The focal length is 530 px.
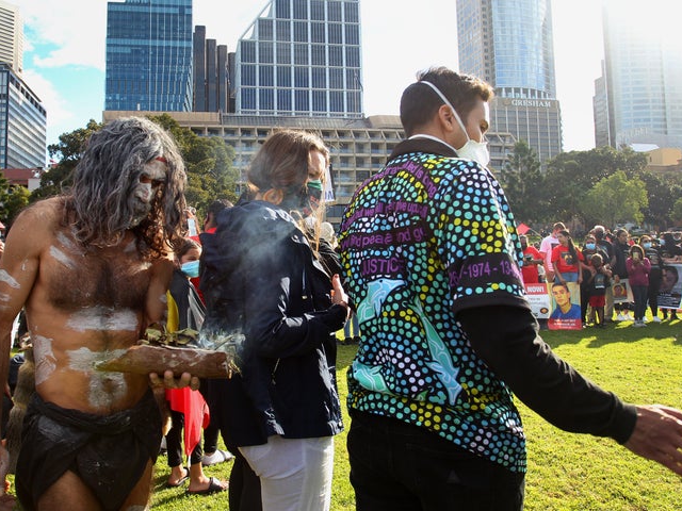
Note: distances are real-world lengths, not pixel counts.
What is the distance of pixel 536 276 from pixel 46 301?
11.6 meters

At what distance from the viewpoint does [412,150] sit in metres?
1.74

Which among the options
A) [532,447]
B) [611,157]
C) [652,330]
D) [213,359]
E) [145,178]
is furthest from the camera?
[611,157]

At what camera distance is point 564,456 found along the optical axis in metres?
4.63

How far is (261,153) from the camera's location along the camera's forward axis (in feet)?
7.99

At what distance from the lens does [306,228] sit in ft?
7.95

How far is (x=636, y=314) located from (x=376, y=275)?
12.3m

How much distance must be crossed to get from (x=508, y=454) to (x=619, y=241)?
13.1 m

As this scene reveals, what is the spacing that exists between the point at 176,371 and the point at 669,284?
544 inches

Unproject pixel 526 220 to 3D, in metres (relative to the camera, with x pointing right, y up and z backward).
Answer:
(26.39, 4.92, -76.16)

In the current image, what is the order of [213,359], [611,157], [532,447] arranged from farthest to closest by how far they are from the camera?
[611,157]
[532,447]
[213,359]

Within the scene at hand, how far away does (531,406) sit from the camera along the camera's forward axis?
1404 mm

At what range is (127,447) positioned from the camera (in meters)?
1.89

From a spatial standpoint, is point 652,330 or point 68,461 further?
point 652,330

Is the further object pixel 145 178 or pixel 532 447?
pixel 532 447

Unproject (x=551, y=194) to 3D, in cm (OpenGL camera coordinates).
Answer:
(2908, 848, -7423)

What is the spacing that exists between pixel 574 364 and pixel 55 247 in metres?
7.90

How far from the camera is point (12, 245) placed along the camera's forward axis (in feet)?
6.03

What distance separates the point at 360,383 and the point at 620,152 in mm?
83019

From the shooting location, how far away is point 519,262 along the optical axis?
5.06ft

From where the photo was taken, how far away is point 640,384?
6.80 meters

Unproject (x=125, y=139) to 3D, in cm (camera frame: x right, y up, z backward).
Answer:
(-82, 44, -199)

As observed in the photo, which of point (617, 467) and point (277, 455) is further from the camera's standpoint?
point (617, 467)
